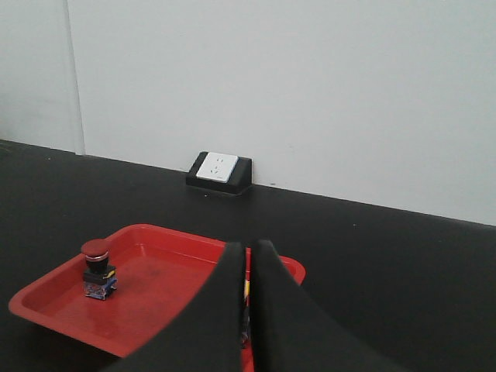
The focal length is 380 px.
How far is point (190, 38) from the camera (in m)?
0.952
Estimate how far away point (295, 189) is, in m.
0.960
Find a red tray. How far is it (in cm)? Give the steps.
Position in the image: (164, 263)
Edge pixels: (58, 332), (209, 238)
Span in the image = sqrt((209 - 58)^2 + (332 - 238)^2) = 178 px
True span ≈ 26.5 cm
Depth = focal length * true span / span in the image = 380 * 26.5 / 178 = 56.6 cm
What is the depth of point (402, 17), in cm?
75.5
